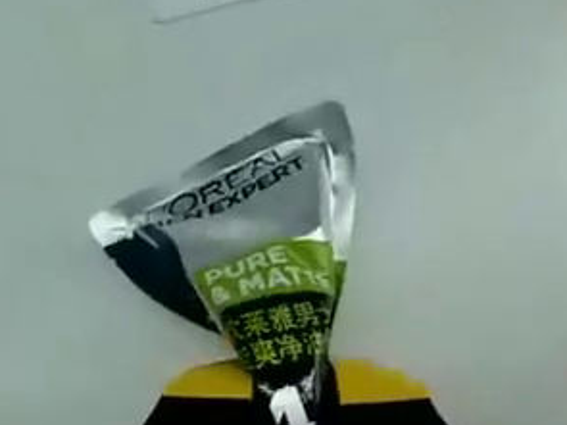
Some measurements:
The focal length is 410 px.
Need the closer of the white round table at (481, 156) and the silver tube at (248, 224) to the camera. The silver tube
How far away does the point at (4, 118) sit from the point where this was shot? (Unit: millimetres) 193 millimetres
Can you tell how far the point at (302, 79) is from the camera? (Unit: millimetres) 207 millimetres
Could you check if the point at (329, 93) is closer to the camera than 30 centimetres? Yes
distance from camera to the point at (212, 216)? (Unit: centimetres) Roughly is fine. 13 centimetres
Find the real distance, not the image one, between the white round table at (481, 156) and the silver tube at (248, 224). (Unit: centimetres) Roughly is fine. 13 centimetres
